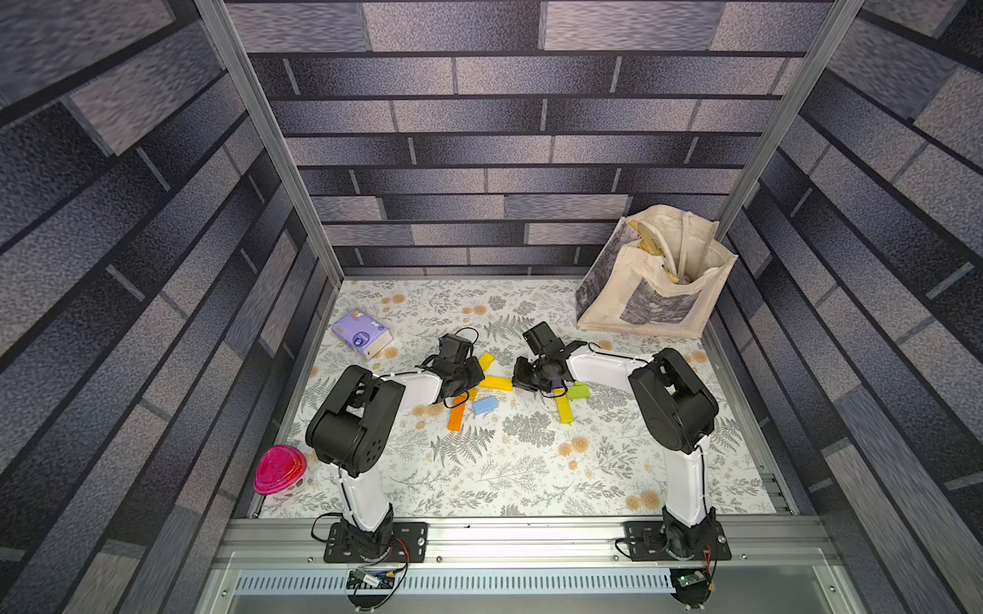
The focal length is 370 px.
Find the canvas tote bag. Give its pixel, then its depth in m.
(653, 270), 0.889 m
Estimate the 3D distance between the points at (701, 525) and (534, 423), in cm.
39.3
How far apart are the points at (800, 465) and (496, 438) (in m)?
0.68
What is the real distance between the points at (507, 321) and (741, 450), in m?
0.67
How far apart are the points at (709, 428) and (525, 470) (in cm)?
42.8
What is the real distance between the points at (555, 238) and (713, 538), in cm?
84.3
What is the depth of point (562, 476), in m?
0.84
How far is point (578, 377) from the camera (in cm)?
71.7
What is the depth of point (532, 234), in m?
1.15
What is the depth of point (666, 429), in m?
0.54
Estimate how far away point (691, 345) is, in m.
1.07
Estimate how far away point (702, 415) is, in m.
0.54
